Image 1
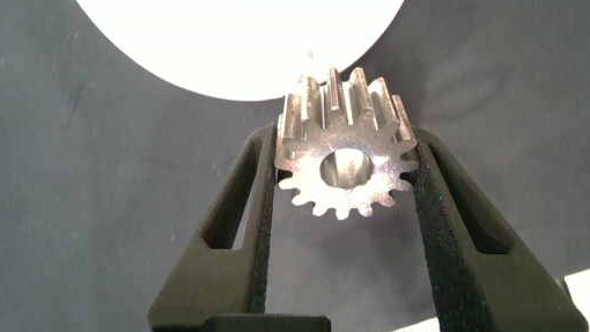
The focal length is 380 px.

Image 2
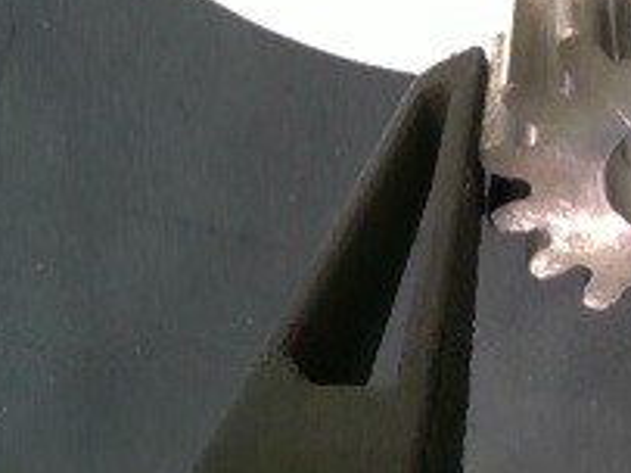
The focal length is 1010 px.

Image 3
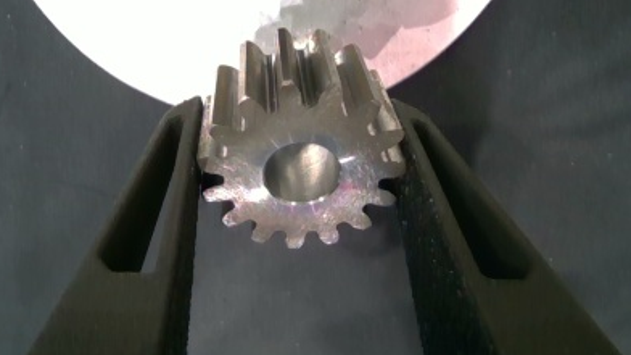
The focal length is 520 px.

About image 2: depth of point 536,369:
0.208 m
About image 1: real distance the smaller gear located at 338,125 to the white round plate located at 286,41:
0.076 m
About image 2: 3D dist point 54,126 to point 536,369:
0.102 m
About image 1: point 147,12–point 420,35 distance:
0.118 m
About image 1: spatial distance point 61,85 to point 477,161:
0.217 m
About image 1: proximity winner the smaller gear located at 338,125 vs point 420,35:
The smaller gear located at 338,125
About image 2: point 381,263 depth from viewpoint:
0.096 m
